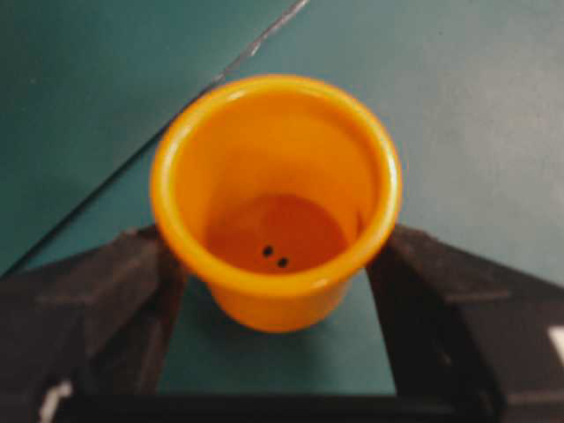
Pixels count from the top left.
I need to know which of pixel (467, 367) and pixel (313, 37) is farther from the camera.
Of pixel (467, 367) and pixel (313, 37), the one with the larger depth is pixel (313, 37).
How much distance separates the camera from pixel (166, 270)?
Pixel (166, 270) sits 14.0 centimetres from the camera.
Looking at this photo, what's the depth of pixel (107, 203)?
Pixel (107, 203) is at a depth of 19.2 centimetres.
So how far away from us is pixel (367, 43) in this picture?
Seen from the camera, pixel (367, 43) lies at a depth of 22.3 centimetres.
